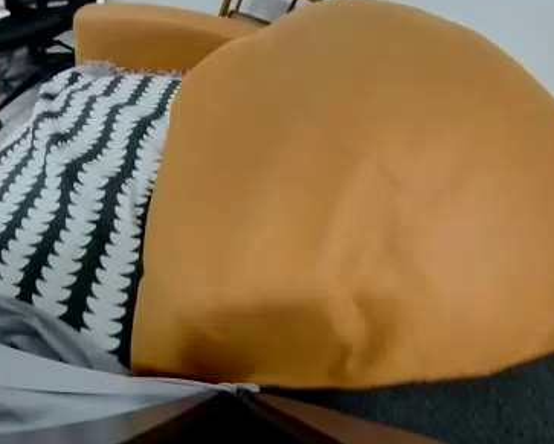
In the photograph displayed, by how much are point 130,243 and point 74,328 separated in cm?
11.1

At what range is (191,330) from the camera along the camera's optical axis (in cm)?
13.7

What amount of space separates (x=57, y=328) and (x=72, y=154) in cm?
24.9

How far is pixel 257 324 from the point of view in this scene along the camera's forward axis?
5.34 inches

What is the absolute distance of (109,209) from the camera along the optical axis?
0.238m

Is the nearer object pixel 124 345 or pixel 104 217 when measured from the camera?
pixel 124 345

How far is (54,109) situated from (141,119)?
19.1cm

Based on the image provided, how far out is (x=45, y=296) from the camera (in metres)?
0.160

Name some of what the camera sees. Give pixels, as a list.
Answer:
- cushion (383, 191)

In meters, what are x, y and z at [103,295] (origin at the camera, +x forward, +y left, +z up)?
(0.188, 0.179, -0.070)

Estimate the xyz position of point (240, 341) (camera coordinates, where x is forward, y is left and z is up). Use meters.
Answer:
(0.133, 0.022, -0.076)

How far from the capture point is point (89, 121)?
1.016 feet

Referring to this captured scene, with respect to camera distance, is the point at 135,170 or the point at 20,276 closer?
the point at 20,276

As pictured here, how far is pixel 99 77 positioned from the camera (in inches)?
16.34

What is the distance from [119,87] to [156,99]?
0.104 meters

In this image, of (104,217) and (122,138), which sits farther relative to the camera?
(122,138)

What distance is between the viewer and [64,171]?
0.243 m

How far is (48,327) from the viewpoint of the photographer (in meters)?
0.143
